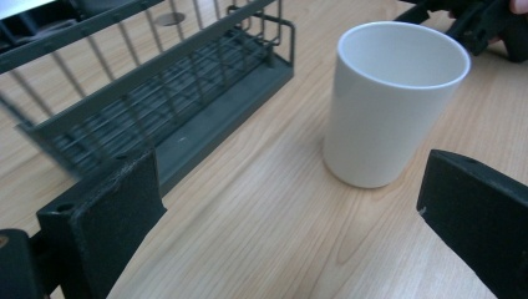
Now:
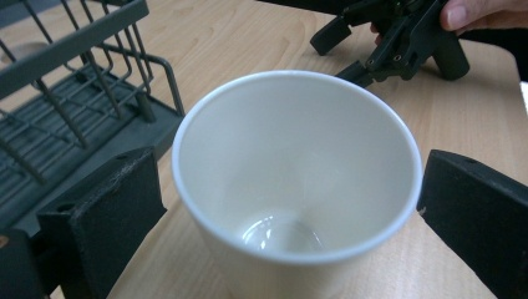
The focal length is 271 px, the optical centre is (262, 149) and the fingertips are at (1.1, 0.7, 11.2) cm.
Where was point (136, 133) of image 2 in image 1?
[262, 74]
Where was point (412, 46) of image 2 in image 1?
[482, 24]
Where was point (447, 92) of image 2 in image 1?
[511, 72]
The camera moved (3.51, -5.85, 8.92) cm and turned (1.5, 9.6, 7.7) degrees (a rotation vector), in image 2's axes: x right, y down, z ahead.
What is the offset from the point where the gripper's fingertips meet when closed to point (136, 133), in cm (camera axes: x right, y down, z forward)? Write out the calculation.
In image 1: (262, 74)
Lens distortion: small
Without the rotation = (262, 74) rotated by (-1.5, -9.6, -7.7) degrees = (207, 84)
Parallax in x = 207 - 136 = 71 px
Pixels from centre = 207 - 262 = -55 px
Depth = (focal length · move right - pixels from centre · move ahead) / parallax = (271 · 3.51 - (-55) · 8.92) / 71 = (951.21 - (-490.6)) / 71 = 1441.81 / 71 = 20.3 cm
Right of the camera = (x - centre x) · depth / focal length = (136 - 262) · 20.3 / 271 = -9.4 cm
Down from the camera = (y - centre y) · depth / focal length = (133 - 149) · 20.3 / 271 = -1.2 cm
From the fingertips = (right, down, depth) - fingertips = (-9.4, -1.2, 20.3) - (1.1, 0.7, 11.2) = (-10.5, -1.9, 9.1) cm
Between the fingers? no
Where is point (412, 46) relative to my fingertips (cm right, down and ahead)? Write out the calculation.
In image 1: (482, 24)
Lens distortion: small, but the parallax is too slight for a reliable depth
Depth by eye ≈ 19.7 cm
Right of the camera = (x - centre x) · depth / focal length = (412 - 262) · 19.7 / 271 = 10.9 cm
Down from the camera = (y - centre y) · depth / focal length = (46 - 149) · 19.7 / 271 = -7.5 cm
From the fingertips = (right, down, depth) - fingertips = (10.9, -7.5, 19.7) - (1.1, 0.7, 11.2) = (9.8, -8.2, 8.5) cm
Between the fingers? no
